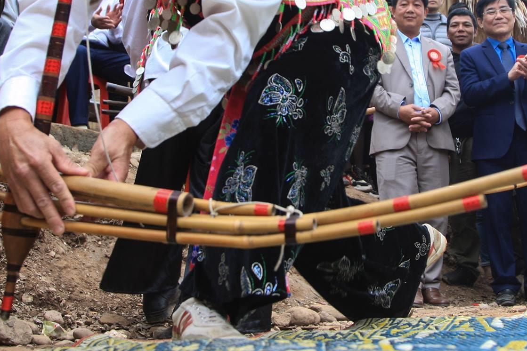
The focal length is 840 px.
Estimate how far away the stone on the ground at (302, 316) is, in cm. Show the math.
Endpoints: (289, 316), (320, 316)
Real span ≈ 14.8 cm
Span in the image = 320 - 289 = 31 px
Distance = focal length * real span / span in the image = 840 * 14.8 / 31 = 401.0 cm
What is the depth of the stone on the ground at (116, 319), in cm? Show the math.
Endpoints: (98, 319), (129, 322)
Real span ≈ 13.4 cm
Span in the image = sqrt((129 - 98)^2 + (322 - 319)^2) = 31 px
Distance = focal length * real span / span in the image = 840 * 13.4 / 31 = 363.1 cm
